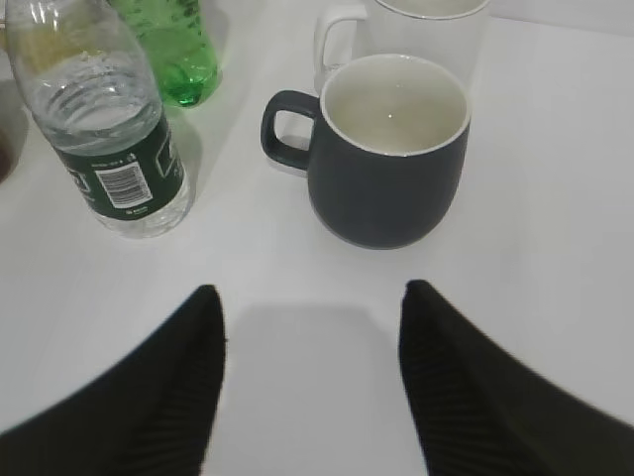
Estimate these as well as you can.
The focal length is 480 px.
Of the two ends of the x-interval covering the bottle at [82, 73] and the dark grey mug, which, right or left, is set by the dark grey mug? right
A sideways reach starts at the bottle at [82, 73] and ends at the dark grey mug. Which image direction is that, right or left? right
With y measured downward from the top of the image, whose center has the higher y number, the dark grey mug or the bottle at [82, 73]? the dark grey mug
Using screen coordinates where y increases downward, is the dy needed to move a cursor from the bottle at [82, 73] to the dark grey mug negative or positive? positive
